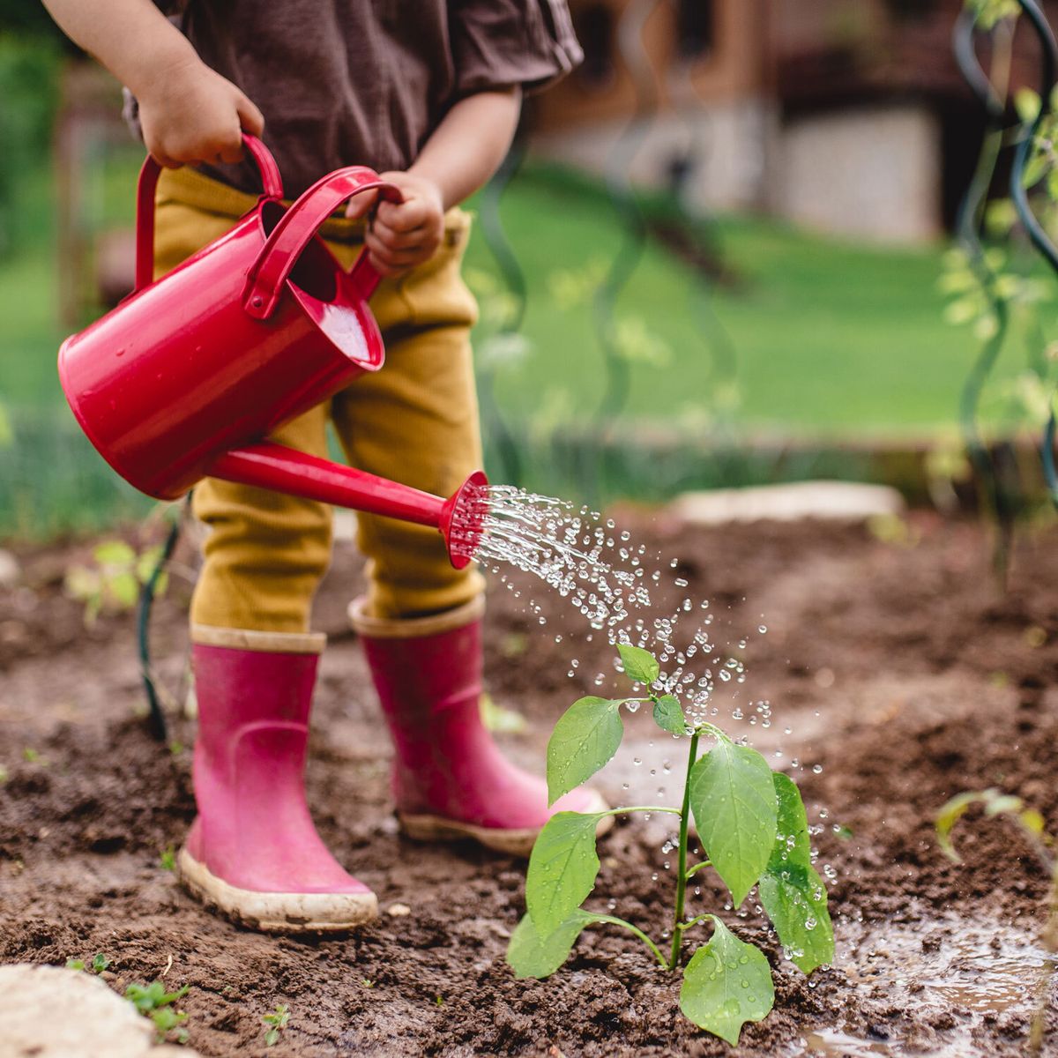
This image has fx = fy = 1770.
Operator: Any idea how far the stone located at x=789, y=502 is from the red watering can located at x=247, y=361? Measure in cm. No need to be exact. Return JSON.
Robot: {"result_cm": 142}
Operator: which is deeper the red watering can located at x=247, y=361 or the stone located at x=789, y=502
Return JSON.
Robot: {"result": "stone"}
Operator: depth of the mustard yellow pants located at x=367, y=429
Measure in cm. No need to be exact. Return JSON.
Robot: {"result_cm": 129}
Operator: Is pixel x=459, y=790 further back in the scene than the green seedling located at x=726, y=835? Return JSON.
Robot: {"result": true}
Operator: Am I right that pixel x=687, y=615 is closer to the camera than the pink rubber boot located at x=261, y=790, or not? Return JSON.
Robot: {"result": false}
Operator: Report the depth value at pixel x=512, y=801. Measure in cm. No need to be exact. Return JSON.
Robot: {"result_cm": 133}
